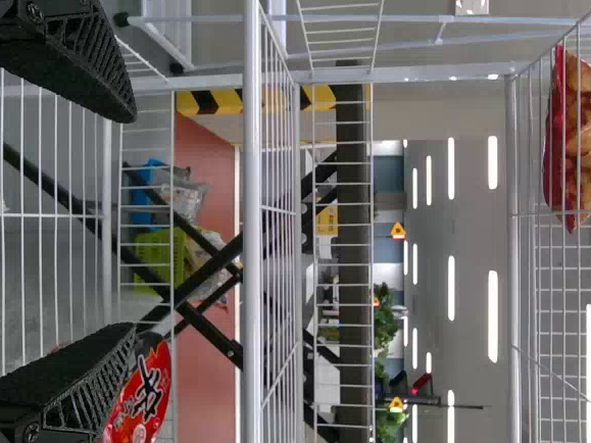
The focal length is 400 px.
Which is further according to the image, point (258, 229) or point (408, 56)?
point (408, 56)

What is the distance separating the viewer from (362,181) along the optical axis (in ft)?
1.734

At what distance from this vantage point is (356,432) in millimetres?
524

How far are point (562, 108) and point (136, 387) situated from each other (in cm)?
51.7

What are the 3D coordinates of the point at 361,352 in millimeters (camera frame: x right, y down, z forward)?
(87, 173, 526)

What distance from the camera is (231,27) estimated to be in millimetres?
1559

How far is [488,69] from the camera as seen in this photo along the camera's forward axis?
1.631 ft

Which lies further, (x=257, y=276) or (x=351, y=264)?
(x=351, y=264)

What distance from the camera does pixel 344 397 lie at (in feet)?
1.755

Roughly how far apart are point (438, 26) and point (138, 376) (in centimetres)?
150.0

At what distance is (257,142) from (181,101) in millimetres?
1485

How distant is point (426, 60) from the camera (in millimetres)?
1462

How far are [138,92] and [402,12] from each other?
1254 mm

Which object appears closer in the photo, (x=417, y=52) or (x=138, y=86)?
(x=138, y=86)

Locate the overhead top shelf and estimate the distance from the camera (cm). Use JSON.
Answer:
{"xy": [514, 265], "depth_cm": 48.7}

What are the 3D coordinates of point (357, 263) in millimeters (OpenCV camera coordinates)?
(82, 56, 530)

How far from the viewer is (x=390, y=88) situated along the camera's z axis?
1.488 m

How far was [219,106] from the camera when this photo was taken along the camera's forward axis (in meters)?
1.605
